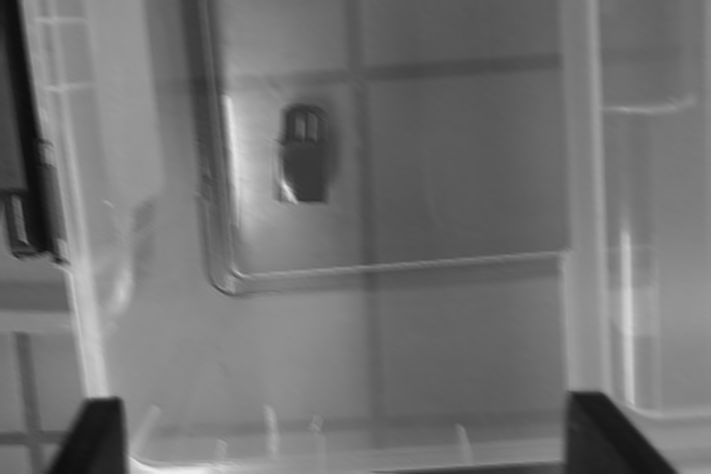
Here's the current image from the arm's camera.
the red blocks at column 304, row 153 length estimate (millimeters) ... 60
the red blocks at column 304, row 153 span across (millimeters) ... 32
